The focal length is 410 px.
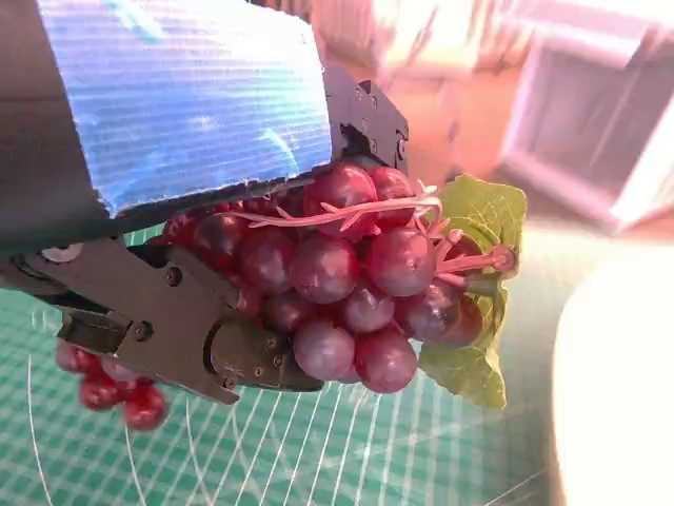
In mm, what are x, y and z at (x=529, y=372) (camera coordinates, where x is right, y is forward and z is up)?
(104, 220, -63)

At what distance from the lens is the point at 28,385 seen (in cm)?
20.6

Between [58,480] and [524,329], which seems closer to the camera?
[58,480]

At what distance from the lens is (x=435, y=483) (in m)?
0.17

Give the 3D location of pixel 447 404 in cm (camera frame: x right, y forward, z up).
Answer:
(5.5, 20.3, -7.3)

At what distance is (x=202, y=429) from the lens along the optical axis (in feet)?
0.62

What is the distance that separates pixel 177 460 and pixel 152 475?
11 millimetres

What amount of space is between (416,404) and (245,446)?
83mm

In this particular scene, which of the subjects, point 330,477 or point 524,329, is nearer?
point 330,477

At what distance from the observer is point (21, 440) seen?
0.609 feet

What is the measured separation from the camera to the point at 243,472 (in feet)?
0.58

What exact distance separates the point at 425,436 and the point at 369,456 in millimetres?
29

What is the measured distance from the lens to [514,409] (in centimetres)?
20.3

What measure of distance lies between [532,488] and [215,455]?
138 mm

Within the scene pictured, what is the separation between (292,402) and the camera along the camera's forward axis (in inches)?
7.96

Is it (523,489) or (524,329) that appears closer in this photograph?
(523,489)

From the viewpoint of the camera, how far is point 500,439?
0.19 meters
